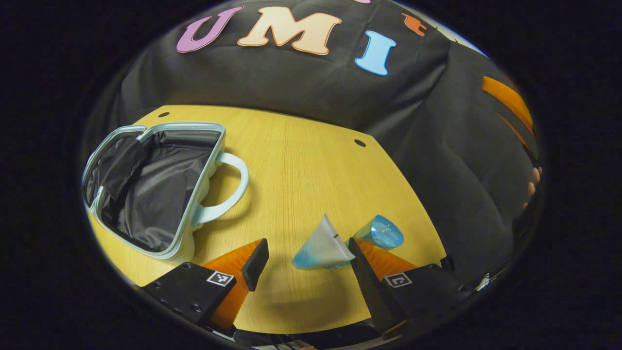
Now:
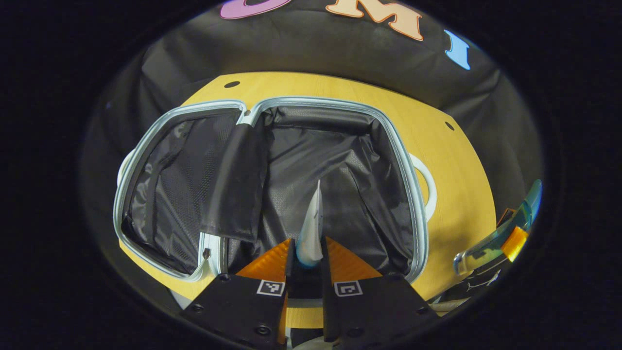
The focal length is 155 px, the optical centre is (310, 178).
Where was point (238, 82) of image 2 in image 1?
[168, 113]
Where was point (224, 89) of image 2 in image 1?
[157, 118]
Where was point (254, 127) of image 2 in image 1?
[142, 142]
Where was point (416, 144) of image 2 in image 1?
[284, 157]
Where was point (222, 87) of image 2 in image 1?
[156, 116]
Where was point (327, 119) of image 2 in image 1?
[186, 137]
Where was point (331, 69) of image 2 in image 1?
[238, 101]
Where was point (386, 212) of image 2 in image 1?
hidden
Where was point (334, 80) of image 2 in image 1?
[238, 111]
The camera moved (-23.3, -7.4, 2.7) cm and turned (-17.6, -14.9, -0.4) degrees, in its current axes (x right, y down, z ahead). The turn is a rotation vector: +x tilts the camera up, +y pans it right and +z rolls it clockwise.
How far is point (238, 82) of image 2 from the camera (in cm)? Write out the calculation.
Same point in image 1: (168, 113)
Lens distortion: too large to triangulate
Depth by eye ≈ 37.9 cm
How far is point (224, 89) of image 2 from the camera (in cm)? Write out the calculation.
Same point in image 1: (157, 118)
Lens distortion: too large to triangulate
Depth by eye ≈ 35.7 cm
